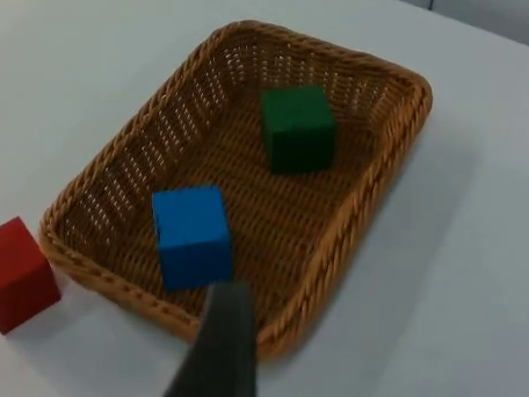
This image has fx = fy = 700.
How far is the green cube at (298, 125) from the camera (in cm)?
56.8
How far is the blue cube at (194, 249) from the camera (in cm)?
48.8
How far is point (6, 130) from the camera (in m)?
0.647
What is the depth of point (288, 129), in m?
0.535
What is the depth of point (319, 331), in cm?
48.6
